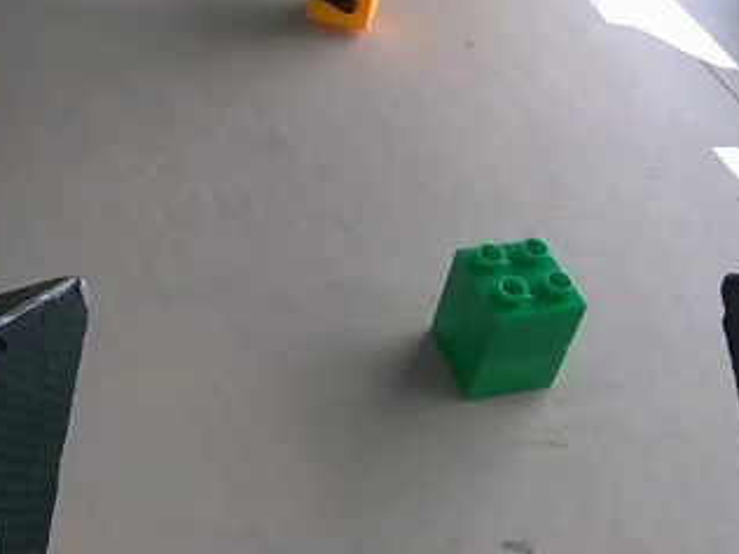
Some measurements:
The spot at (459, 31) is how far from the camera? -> 43.6 cm
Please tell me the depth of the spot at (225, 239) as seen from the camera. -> 31.0 cm
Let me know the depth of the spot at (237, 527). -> 23.8 cm
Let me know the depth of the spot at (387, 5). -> 44.1 cm
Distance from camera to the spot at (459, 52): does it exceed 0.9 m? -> nope
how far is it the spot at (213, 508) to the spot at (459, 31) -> 27.5 cm
